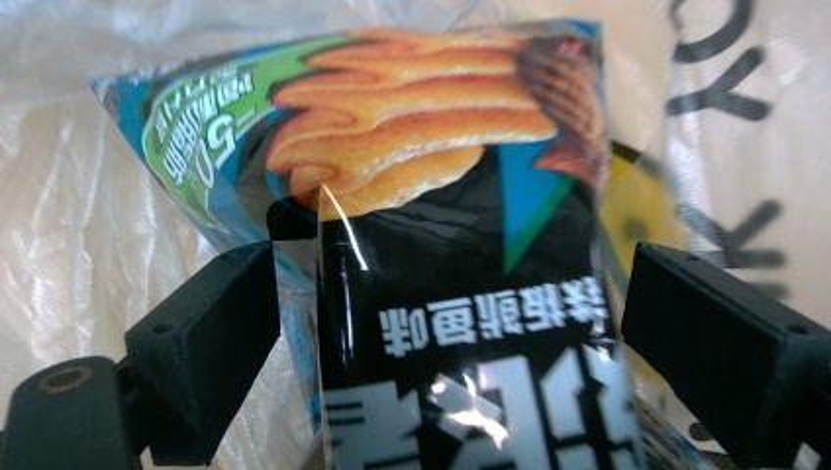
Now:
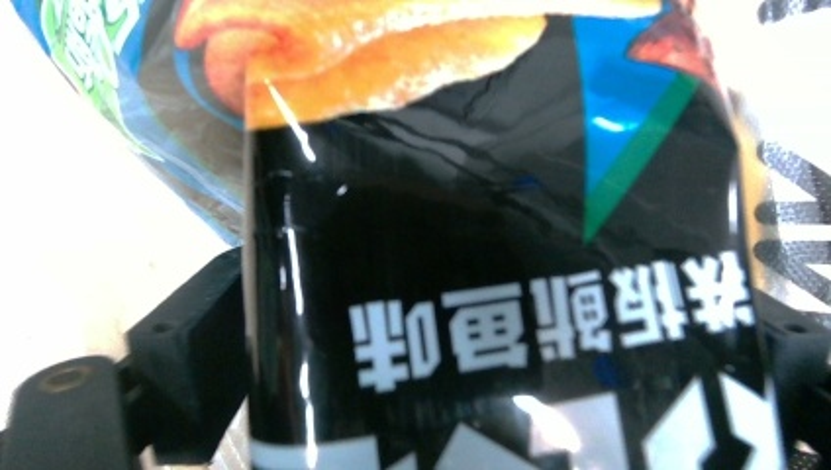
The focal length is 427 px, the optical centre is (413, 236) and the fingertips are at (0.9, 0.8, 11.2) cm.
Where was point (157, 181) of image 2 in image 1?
[213, 250]
